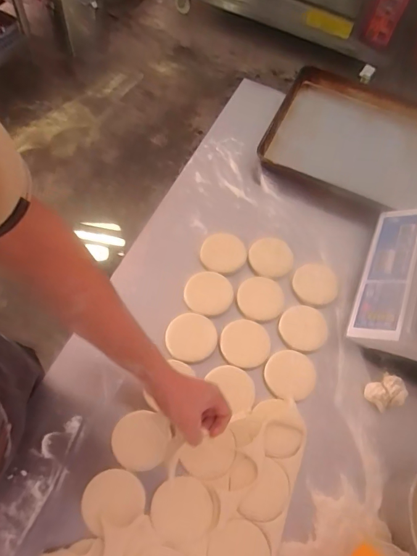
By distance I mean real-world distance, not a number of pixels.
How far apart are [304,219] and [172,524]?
2.278 feet

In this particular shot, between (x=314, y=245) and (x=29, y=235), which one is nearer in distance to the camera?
(x=29, y=235)

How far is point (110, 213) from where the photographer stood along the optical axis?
6.862 feet

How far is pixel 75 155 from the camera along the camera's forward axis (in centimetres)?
208.4

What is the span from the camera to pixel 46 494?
62.1 centimetres

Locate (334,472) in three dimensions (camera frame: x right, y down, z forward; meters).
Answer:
(0.217, 0.335, 0.668)

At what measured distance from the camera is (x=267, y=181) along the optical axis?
39.43 inches

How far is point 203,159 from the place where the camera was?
100.3cm

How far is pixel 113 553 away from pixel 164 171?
1.831m

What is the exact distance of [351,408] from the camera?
28.63 inches

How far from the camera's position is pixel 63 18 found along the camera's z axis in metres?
2.374

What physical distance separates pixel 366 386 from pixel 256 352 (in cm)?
21.1

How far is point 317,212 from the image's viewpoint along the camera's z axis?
99.9 cm

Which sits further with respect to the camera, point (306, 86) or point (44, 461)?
point (306, 86)

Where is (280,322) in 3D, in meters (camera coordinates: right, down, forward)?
(0.145, 0.090, 0.795)

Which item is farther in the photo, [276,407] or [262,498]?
[276,407]

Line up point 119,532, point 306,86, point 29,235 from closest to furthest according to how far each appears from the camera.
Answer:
point 29,235, point 119,532, point 306,86

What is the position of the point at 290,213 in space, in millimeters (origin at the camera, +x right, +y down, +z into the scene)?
(195, -152, 943)

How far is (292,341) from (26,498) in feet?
1.746

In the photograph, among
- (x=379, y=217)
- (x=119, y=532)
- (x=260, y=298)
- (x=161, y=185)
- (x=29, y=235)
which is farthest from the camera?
(x=161, y=185)

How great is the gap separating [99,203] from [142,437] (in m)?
1.651

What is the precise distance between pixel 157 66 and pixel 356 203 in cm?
203.3

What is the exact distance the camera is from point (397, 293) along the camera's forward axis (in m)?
0.768
